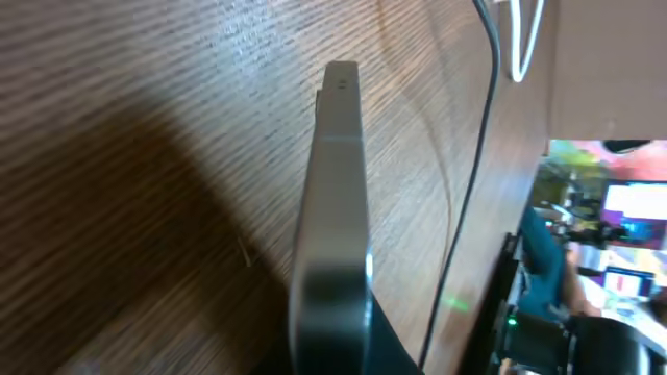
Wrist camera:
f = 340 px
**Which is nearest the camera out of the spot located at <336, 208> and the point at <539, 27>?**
spot located at <336, 208>

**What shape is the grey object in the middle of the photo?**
It is long and narrow, with a flat, squared-off tip.

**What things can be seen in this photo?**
A wood-grain surface, a grey pointed object, a dark cable, a white cable and blurry lit screens.

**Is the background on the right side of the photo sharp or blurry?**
Blurry

